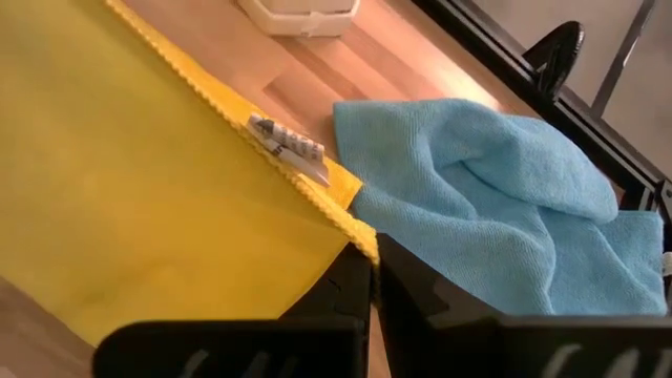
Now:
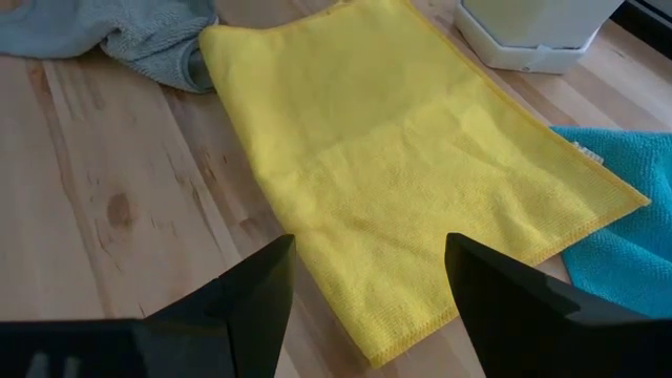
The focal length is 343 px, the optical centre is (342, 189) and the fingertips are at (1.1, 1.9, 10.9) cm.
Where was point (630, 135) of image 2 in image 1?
[399, 107]
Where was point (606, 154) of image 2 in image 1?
[383, 127]
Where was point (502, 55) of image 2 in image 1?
[277, 22]
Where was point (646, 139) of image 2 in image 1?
[411, 110]
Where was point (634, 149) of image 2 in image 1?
[403, 121]
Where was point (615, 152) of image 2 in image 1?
[390, 125]
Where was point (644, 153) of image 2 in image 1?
[410, 125]
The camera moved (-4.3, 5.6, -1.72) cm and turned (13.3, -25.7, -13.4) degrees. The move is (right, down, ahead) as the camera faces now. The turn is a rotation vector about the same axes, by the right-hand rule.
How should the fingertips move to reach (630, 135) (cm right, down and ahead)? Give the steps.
In image 1: (399, 107)
Lens distortion: small
Without the rotation = (399, 107) rotated by (-13.3, 25.7, 13.4) degrees = (591, 219)
Parallax in y = 219 - 135 = 84 px
Pixels from centre = 219 - 189 = 30 px
Depth = (focal length × move down - pixels from centre × move ahead) / parallax = (343 × 5.6 - 30 × (-1.72)) / 84 = (1920.8 - (-51.6)) / 84 = 1972.4 / 84 = 23.5 cm
Right of the camera ≈ 20.1 cm
Down from the camera ≈ -3.7 cm
From the fingertips = (right, down, depth) - fingertips = (20.1, -3.7, 23.5) - (1.1, 1.9, 10.9) = (19.0, -5.6, 12.6) cm
Would the fingertips close on that exact spot? no
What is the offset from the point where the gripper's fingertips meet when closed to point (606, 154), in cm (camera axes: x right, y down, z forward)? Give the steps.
In image 1: (383, 127)
Lens distortion: small
Without the rotation = (383, 127) rotated by (-13.3, 25.7, 13.4) degrees = (565, 238)
Parallax in y = 238 - 154 = 84 px
Pixels from centre = 238 - 189 = 49 px
Depth = (focal length × move down - pixels from centre × move ahead) / parallax = (343 × 5.6 - 49 × (-1.72)) / 84 = (1920.8 - (-84.28)) / 84 = 2005.08 / 84 = 23.9 cm
Right of the camera ≈ 18.7 cm
Down from the camera ≈ -2.4 cm
From the fingertips = (right, down, depth) - fingertips = (18.7, -2.4, 23.9) - (1.1, 1.9, 10.9) = (17.6, -4.3, 13.0) cm
Would the fingertips close on that exact spot? no
